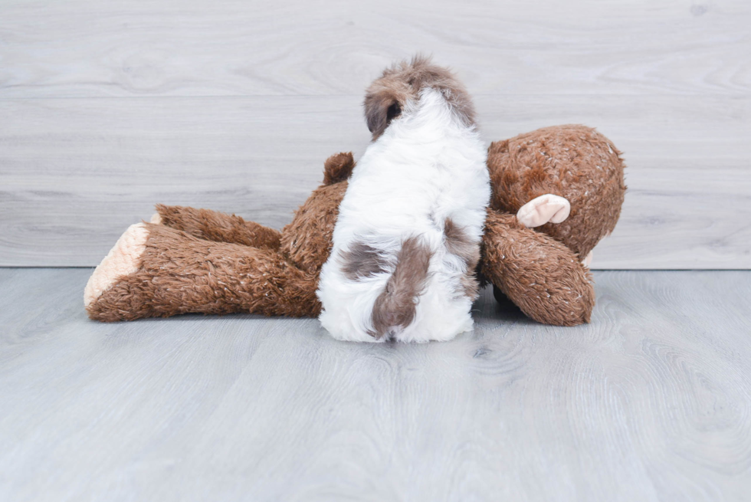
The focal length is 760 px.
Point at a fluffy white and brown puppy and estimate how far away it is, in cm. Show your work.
Location: (409, 214)
Endpoints: (388, 338), (434, 67)
Apparent size = √((434 − 388)² + (338 − 67)²) = 275 px
Actual size ≈ 23.4 cm
Distance = focal length × actual size / apparent size = 760 × 23.4 / 275 = 64.7 cm
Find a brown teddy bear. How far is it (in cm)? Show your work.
Location: (299, 252)
Endpoints: (88, 283), (621, 202)
Apparent size = √((621 − 88)² + (283 − 202)²) = 539 px
Actual size ≈ 49.3 cm
Distance = focal length × actual size / apparent size = 760 × 49.3 / 539 = 69.5 cm
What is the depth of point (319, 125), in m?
0.85
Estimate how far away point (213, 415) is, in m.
0.55
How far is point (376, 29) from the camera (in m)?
0.83
